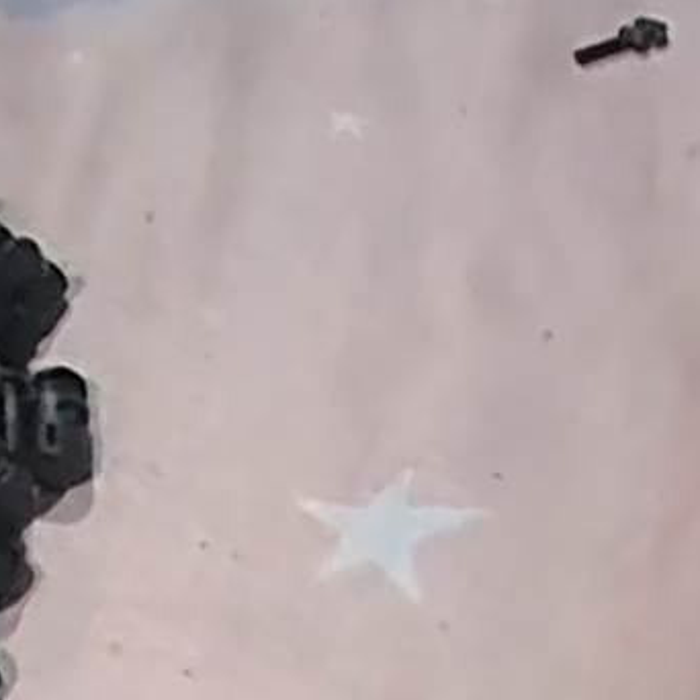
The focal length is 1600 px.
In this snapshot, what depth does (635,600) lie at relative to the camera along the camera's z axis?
32.5 cm

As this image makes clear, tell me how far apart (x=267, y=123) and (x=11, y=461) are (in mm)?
141

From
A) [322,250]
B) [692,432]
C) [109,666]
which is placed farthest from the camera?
[322,250]

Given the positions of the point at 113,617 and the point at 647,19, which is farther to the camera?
the point at 647,19

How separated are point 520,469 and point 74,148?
0.155 metres

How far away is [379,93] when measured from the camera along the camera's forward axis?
444mm

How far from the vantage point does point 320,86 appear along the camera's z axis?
17.56 inches

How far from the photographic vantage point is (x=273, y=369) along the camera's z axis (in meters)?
0.369

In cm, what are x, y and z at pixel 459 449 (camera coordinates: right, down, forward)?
(2.4, 2.2, 35.2)

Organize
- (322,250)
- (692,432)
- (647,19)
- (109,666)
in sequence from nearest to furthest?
1. (109,666)
2. (692,432)
3. (322,250)
4. (647,19)

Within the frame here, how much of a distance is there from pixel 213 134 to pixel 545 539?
153mm

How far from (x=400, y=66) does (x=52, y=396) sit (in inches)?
6.15

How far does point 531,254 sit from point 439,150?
44mm

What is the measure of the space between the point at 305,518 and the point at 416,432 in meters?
0.034

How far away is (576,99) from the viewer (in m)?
0.444

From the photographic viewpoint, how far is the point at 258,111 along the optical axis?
1.434 ft

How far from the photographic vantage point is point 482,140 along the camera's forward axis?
0.430 m

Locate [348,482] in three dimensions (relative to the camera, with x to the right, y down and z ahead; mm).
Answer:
(0, 28, 343)

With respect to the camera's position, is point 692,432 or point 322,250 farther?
point 322,250

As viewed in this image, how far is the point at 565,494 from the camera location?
1.125 feet

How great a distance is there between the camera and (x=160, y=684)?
311 mm

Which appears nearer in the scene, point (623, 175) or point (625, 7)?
point (623, 175)

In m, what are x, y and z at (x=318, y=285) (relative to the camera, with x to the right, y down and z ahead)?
(-0.008, -0.016, 0.389)
